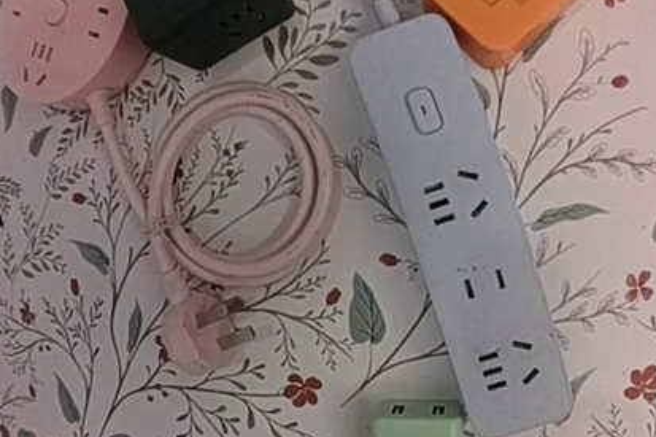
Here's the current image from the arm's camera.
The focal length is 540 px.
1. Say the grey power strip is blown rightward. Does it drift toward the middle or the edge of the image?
the edge
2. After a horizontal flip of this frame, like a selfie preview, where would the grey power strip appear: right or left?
left
